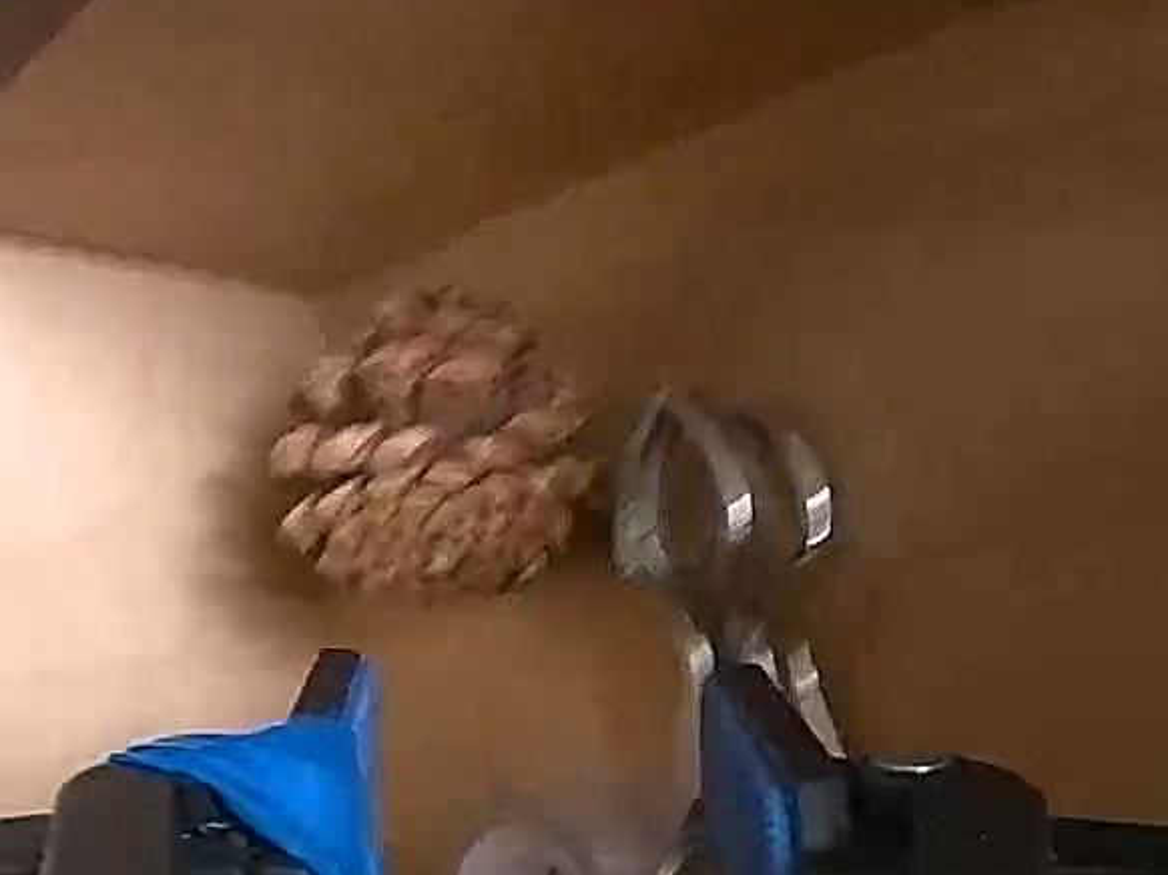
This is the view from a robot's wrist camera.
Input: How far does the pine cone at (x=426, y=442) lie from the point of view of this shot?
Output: approx. 0.22 metres
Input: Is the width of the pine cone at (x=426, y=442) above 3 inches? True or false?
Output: false
